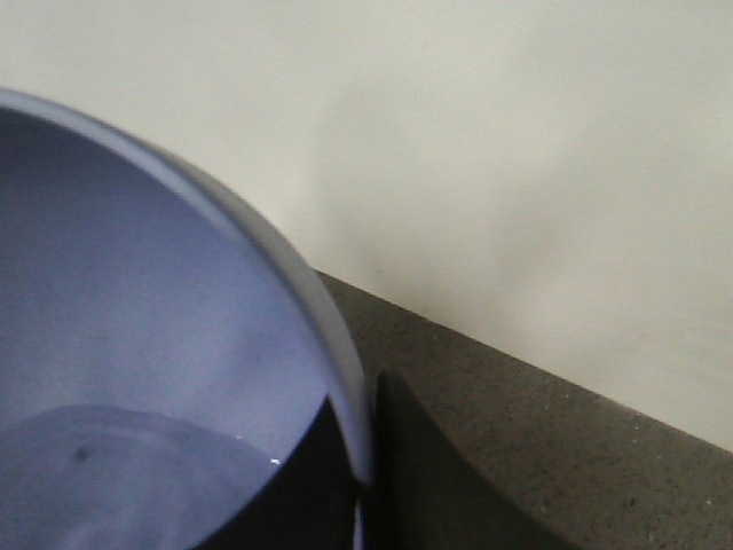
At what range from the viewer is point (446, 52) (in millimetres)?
284

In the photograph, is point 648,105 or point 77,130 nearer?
point 77,130

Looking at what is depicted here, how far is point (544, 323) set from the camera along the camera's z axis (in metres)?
0.363

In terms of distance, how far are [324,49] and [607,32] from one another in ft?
0.524

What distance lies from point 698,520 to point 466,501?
282mm

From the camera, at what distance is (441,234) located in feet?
1.205

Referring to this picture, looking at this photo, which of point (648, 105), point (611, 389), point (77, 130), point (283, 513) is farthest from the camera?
point (611, 389)

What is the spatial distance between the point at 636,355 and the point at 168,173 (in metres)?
0.314

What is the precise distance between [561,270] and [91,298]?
0.258m

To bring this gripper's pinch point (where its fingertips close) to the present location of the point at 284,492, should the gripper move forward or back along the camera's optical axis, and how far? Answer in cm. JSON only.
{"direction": "back", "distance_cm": 4.4}

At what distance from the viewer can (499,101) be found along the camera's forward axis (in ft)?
0.930

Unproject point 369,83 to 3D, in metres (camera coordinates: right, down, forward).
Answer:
(-0.001, -0.104, 0.326)

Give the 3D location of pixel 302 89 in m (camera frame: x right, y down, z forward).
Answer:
(-0.044, -0.111, 0.360)

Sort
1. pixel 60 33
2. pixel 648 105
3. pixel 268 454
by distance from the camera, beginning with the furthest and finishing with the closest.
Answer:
pixel 60 33 → pixel 648 105 → pixel 268 454

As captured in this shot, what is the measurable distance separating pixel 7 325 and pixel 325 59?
241 mm

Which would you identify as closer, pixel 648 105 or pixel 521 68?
pixel 648 105

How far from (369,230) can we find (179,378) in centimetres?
27.0

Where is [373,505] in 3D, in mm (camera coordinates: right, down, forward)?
(0, 41, 94)

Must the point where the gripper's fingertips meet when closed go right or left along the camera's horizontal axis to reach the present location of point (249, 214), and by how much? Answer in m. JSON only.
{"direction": "left", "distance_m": 0.025}

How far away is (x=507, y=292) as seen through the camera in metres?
0.366

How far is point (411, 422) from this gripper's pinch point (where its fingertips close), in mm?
27

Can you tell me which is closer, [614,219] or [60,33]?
[614,219]

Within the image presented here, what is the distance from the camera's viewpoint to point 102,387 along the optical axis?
6.02 inches

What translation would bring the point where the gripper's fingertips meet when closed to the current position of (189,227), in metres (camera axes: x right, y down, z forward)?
(-0.043, -0.040, 0.015)

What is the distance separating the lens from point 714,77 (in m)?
0.223

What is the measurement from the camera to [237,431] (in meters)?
0.147

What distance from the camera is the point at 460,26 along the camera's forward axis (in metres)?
0.271
